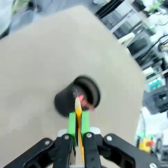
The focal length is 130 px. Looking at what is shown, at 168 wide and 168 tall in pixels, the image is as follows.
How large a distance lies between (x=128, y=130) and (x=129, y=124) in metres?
0.028

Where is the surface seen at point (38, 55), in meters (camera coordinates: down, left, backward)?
(-0.089, 0.138, -0.367)

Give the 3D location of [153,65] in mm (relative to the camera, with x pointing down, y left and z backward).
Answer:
(-409, -1519, -2461)

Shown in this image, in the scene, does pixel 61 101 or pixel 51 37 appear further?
pixel 51 37

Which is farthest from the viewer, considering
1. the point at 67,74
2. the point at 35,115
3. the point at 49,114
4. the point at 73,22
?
the point at 73,22

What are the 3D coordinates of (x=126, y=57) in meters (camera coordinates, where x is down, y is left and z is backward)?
(-0.150, -0.245, -0.695)

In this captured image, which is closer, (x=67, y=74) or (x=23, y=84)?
(x=23, y=84)

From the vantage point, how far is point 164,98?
2.585 metres

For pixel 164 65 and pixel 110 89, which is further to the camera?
pixel 164 65

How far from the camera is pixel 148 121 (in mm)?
748

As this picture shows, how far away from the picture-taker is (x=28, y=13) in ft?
4.689

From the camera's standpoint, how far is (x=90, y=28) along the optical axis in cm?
59.0

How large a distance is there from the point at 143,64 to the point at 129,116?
2.133m

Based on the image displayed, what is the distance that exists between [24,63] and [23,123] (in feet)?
0.542

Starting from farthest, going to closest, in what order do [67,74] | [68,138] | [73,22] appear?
1. [73,22]
2. [67,74]
3. [68,138]

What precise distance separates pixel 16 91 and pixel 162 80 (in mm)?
2775

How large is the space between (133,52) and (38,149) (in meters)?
2.825

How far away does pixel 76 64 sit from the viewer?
443 millimetres

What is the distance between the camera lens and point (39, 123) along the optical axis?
294 millimetres

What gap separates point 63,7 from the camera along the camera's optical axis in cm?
215.3

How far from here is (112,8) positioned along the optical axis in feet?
7.292

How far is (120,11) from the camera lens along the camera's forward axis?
3220 millimetres

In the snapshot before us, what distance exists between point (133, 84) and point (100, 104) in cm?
28.3
